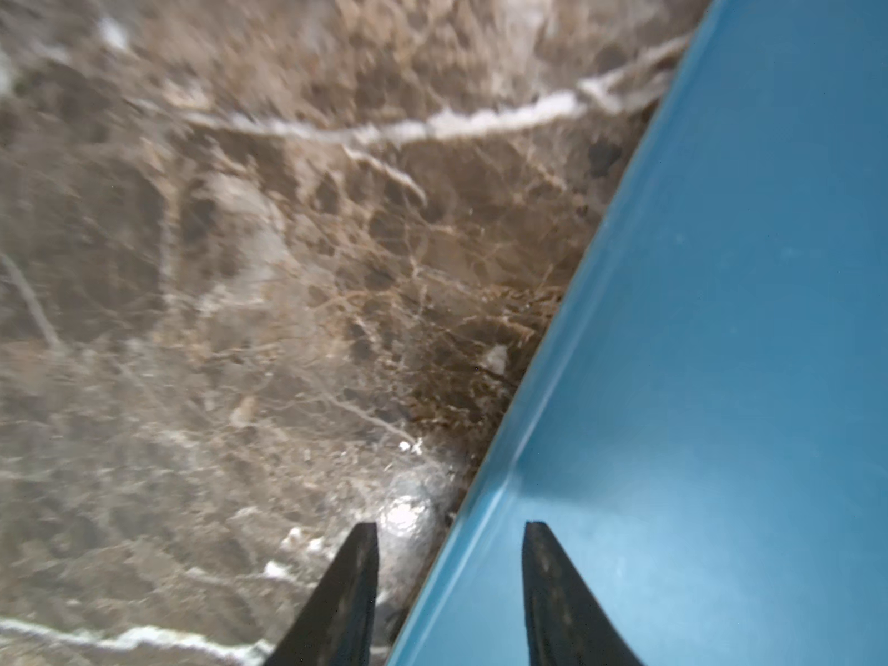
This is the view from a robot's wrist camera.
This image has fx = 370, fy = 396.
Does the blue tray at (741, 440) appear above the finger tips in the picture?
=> Yes
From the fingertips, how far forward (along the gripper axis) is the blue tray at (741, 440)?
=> Approximately 14 millimeters
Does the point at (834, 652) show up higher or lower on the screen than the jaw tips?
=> Lower
